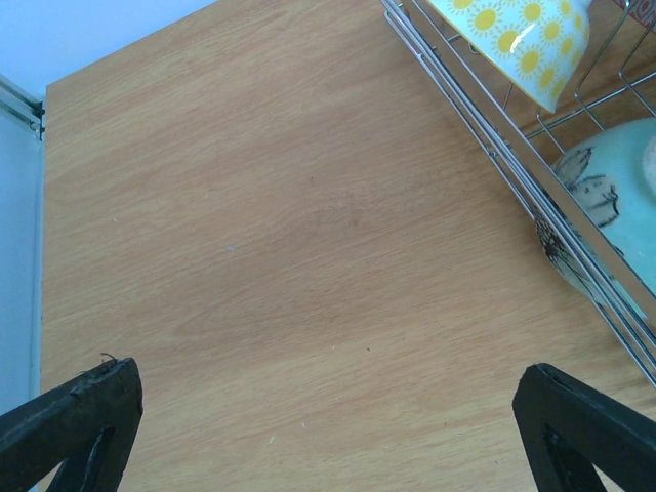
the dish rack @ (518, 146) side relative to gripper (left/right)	right
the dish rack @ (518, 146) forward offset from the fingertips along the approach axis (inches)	5.4
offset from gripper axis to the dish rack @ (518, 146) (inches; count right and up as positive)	(3.8, 1.1)
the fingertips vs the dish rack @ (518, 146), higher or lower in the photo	lower
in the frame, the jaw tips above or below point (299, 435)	above
